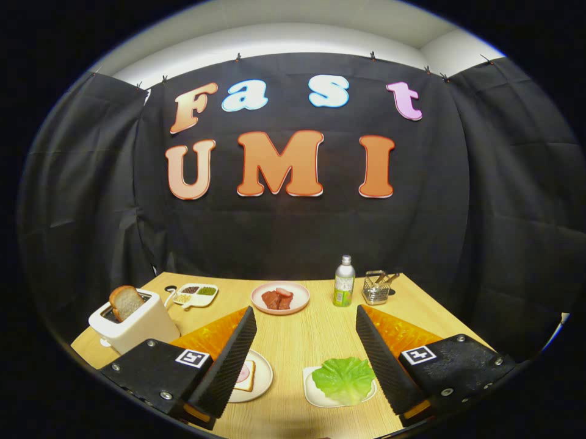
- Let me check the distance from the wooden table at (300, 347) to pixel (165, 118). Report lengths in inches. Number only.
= 52.1
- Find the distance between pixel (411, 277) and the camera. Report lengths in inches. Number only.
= 31.6
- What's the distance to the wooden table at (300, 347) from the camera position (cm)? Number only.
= 38.7
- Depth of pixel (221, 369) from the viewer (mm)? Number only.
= 62
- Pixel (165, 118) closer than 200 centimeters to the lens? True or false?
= True
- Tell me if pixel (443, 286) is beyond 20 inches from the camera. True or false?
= True
